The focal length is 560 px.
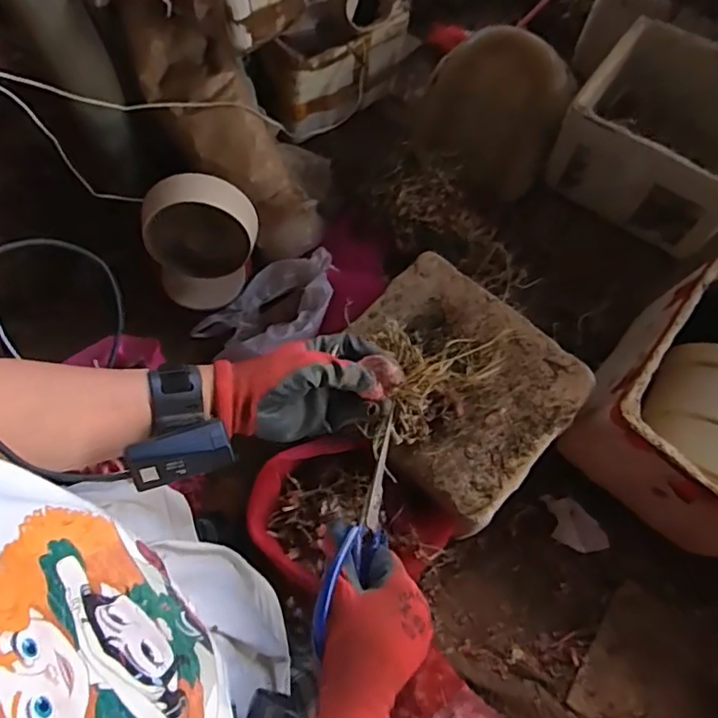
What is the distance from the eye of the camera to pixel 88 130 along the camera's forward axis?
1.288 meters

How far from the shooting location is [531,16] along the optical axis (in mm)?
2022

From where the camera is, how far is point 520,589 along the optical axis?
1335 millimetres

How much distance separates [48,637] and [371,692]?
210 mm

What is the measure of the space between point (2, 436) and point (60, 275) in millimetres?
1401

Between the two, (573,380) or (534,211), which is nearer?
(573,380)

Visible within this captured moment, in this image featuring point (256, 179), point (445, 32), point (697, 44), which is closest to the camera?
point (256, 179)

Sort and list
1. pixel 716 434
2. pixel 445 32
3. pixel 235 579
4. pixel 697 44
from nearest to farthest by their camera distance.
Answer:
pixel 235 579, pixel 716 434, pixel 697 44, pixel 445 32

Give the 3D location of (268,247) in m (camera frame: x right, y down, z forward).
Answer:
(-0.243, -0.292, 1.467)

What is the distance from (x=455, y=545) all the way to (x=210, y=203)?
962 mm

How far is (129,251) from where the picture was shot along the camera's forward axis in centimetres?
155.5

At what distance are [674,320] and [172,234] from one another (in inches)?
41.89

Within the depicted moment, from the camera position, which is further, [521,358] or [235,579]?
[521,358]

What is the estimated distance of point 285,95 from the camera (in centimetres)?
150.4

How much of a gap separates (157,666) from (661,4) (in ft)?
6.338

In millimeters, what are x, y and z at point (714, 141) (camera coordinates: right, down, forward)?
(1049, -644, 1669)

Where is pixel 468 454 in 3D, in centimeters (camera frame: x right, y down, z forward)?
(21.1, 18.6, 108.4)

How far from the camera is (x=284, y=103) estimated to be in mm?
1535

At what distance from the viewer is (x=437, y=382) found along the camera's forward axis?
1.028m

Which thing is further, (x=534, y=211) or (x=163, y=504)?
(x=534, y=211)

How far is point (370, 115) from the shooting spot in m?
1.886

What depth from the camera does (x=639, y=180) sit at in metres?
1.504

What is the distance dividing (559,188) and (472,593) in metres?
1.176
